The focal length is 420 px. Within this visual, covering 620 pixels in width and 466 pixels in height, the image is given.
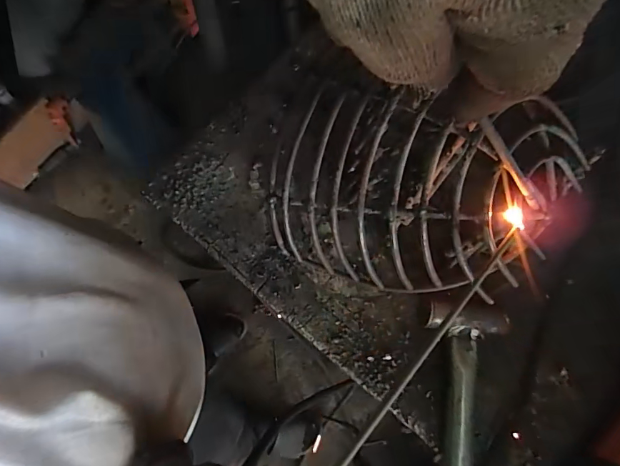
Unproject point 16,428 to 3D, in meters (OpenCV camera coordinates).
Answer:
(-0.140, 0.093, 0.203)

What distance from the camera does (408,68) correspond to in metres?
0.126

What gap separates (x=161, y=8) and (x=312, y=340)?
103.4 cm

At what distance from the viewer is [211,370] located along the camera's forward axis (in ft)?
3.846

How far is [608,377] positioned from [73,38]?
126.5cm

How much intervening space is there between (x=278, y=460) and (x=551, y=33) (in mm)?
1213

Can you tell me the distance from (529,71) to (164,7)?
1.162 metres

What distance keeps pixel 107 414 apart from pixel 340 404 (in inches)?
38.53

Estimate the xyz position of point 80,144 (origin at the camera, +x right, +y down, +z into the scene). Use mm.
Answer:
(-704, -273, 1303)

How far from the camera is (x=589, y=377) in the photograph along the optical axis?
36.7 centimetres

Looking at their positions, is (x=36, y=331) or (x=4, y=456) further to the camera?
(x=36, y=331)

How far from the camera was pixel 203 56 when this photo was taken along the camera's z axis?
121.4 centimetres

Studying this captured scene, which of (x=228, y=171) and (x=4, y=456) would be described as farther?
(x=228, y=171)

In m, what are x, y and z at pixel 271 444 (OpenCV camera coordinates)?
(-0.099, 0.548, 1.099)

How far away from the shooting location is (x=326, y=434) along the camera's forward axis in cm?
115.8

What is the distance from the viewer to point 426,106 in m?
0.276

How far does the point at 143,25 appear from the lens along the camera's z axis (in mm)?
1094

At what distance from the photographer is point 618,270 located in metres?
0.396

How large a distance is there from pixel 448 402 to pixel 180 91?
47.49 inches

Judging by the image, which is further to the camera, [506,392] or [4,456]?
[506,392]

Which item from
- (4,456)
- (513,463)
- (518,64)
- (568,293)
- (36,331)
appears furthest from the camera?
(568,293)

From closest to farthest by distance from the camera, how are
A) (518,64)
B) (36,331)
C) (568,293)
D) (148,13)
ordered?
(518,64), (36,331), (568,293), (148,13)

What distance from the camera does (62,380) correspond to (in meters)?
0.229
